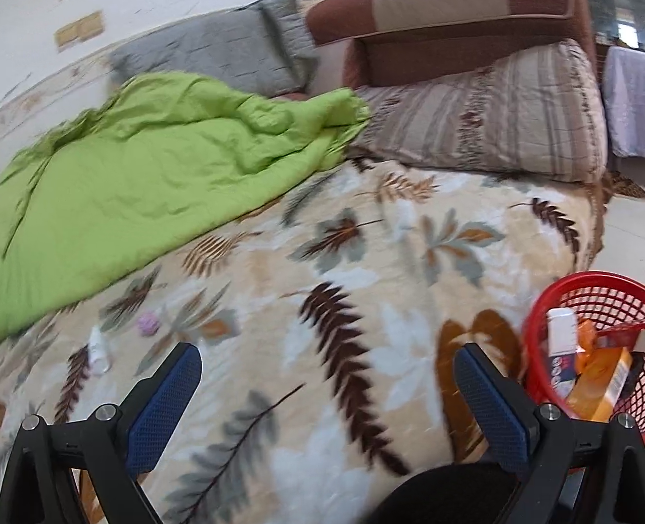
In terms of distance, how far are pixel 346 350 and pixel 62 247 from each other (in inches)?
24.37

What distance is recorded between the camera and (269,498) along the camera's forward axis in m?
0.180

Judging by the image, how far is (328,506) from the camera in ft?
0.572

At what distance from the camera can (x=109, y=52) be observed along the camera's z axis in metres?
0.643

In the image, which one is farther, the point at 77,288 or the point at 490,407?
the point at 77,288

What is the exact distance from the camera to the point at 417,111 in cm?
64.8

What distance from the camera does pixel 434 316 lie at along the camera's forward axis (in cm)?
28.7

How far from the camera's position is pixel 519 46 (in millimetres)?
485

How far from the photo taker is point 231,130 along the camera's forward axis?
28.17 inches

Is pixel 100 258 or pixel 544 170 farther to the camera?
pixel 100 258

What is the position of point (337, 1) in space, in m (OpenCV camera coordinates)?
(0.046, -0.902, 0.796)

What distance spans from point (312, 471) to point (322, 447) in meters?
0.022

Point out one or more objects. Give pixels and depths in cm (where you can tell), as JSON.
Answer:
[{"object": "green quilt", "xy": [127, 183], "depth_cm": 59.5}, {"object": "striped pillow", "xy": [491, 122], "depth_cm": 49.3}, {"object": "crumpled pink-purple scrap", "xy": [147, 324], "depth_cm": 37.7}, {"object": "leaf-patterned blanket", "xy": [330, 324], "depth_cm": 31.5}, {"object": "small white bottle", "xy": [97, 350], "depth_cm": 32.7}, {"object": "red wrapper", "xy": [634, 334]}]

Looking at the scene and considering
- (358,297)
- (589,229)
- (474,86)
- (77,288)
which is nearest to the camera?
(358,297)

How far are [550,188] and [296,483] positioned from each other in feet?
1.823

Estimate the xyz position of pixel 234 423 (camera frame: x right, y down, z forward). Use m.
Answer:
(-0.077, 0.141, 0.237)

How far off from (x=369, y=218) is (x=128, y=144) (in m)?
0.646

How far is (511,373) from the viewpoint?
23.6 centimetres
